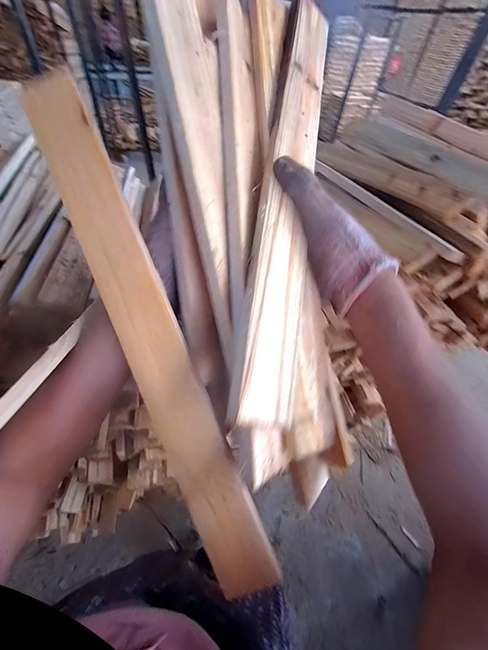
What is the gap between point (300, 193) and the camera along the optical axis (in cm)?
24.6

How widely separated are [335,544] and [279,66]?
1.606 meters

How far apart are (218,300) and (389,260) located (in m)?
0.152

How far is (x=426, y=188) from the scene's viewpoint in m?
0.471

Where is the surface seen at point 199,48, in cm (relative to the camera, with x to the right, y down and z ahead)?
(-4.2, -25.9, 25.7)

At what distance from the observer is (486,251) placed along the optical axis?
400 mm

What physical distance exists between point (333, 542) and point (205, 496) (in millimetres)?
1359

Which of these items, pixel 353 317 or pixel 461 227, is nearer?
pixel 353 317

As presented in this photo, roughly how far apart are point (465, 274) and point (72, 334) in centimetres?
54.5

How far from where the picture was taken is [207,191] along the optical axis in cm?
24.2

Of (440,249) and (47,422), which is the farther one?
(440,249)

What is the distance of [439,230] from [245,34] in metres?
0.389

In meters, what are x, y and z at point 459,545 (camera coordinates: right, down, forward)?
(0.156, 0.160, 0.199)

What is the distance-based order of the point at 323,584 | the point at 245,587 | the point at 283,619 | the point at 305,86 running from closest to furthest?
the point at 245,587, the point at 305,86, the point at 283,619, the point at 323,584

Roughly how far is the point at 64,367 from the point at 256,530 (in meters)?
0.239

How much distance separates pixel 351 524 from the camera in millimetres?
1290

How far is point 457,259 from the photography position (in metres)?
0.409

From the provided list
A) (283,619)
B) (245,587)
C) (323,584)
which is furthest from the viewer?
(323,584)

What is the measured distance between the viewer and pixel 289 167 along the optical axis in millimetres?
246

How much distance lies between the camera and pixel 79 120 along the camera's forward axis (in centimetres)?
24.6

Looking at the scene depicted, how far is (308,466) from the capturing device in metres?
0.302

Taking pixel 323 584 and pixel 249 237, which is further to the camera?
pixel 323 584

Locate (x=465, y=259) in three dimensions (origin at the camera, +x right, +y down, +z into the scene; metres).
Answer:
(0.336, -0.099, 0.415)
